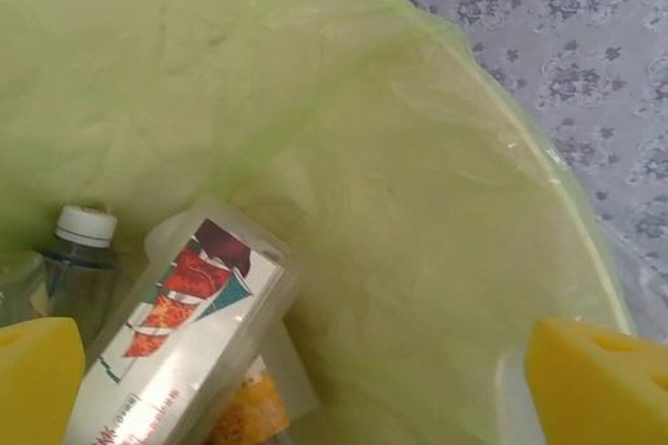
Query: Suppose the arm on whichever side of the frame is closer handles the white-capped bottle at pixel (79, 260). Is that the left-side arm?
Result: yes
Query: To put the red-labelled bottle at pixel (249, 426) on the opposite side of the white-capped bottle at pixel (79, 260) in the camera's view, should it be moved left or right?
Result: left
Query: Suppose a haze effect is added that grows stronger toward the bottom of the picture; which of the white-capped bottle at pixel (79, 260) or the red-labelled bottle at pixel (249, 426) looks hazier?
Result: the red-labelled bottle
